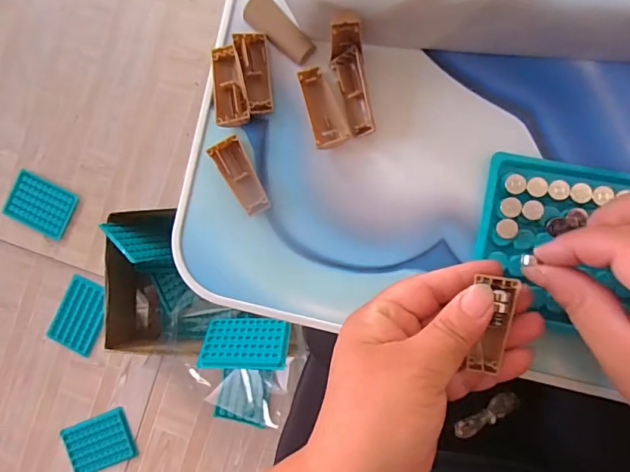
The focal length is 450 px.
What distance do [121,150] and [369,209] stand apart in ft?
2.530

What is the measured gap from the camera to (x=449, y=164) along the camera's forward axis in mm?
271

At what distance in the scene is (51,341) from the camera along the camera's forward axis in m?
0.855

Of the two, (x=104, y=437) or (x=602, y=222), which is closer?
(x=602, y=222)

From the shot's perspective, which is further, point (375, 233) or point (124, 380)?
point (124, 380)

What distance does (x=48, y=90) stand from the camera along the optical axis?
2.819 feet

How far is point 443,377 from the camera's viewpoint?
0.686ft

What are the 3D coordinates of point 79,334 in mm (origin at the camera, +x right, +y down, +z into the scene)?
(-445, 187, 840)

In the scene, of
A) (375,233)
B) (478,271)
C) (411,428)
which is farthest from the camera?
(375,233)

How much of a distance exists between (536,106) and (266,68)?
162 mm

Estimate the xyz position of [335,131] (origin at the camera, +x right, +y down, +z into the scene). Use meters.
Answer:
(0.012, -0.064, 0.278)

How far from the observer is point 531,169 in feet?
0.865

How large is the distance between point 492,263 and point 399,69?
13.0 cm

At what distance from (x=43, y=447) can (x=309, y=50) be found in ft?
2.994

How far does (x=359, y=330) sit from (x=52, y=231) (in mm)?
818

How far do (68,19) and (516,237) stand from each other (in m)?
0.975

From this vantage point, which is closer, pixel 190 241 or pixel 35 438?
pixel 190 241

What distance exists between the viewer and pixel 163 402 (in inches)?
32.35

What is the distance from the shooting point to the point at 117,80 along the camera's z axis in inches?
34.20

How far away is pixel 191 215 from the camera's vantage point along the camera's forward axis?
283 mm

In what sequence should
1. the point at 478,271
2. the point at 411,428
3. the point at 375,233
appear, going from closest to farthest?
the point at 411,428 → the point at 478,271 → the point at 375,233

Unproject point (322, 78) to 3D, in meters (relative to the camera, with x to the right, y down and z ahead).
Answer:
(0.005, -0.097, 0.278)

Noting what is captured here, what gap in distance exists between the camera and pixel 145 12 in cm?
93.0
